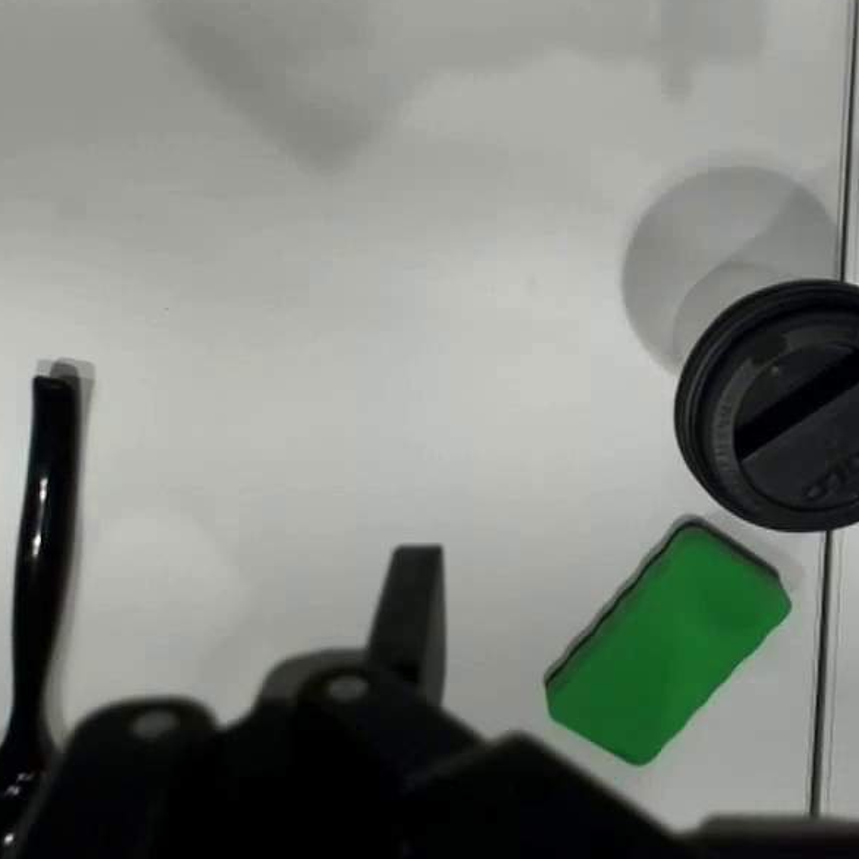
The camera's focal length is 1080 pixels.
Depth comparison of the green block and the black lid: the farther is the green block.
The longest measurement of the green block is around 10.5 cm.
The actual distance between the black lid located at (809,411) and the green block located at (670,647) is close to 15.8 cm.
